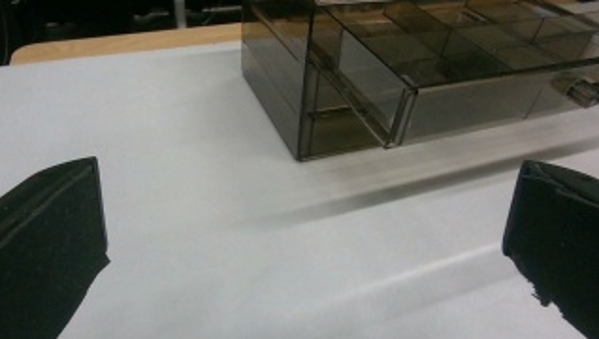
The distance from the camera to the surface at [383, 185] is 10 inches.
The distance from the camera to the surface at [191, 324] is 7 inches.
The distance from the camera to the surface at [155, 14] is 66 inches.
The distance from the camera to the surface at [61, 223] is 3 inches.
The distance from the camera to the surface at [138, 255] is 8 inches.
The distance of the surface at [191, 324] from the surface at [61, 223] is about 5 inches.
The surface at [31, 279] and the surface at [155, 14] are 73 inches apart.
